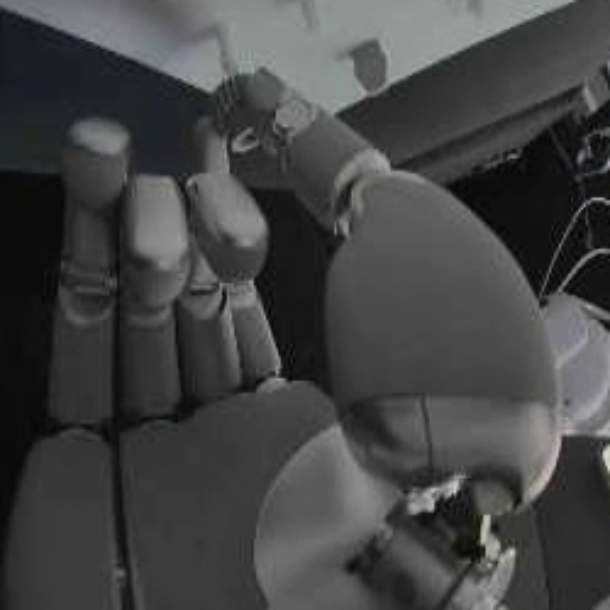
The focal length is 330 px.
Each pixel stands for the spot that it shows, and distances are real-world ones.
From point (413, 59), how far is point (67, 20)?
0.222m

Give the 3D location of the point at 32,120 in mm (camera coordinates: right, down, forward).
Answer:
(-153, -72, 131)

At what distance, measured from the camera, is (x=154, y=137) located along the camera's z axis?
8.20 inches

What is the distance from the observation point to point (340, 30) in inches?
5.85

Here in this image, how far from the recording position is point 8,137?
134 mm

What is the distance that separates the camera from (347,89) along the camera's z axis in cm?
22.4

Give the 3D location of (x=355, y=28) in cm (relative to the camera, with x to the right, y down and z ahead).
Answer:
(2.9, -11.8, 15.0)

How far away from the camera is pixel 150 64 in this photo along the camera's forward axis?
127 millimetres

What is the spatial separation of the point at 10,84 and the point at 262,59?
0.133m

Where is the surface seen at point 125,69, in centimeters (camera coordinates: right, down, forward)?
(-8.9, -8.9, 12.8)

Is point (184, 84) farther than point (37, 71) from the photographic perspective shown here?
Yes

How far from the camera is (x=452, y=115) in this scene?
418mm

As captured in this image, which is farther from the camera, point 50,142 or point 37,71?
point 50,142

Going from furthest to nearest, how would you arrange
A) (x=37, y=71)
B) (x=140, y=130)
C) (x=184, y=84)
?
1. (x=140, y=130)
2. (x=184, y=84)
3. (x=37, y=71)

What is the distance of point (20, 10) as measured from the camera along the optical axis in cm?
6.7

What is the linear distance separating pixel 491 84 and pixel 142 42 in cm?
39.1

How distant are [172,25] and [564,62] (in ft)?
1.599

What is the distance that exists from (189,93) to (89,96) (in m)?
0.060

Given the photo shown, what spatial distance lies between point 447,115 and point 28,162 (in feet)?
1.588

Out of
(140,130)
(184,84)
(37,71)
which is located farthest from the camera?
(140,130)

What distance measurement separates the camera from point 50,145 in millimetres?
162

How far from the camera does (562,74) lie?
14.32 inches
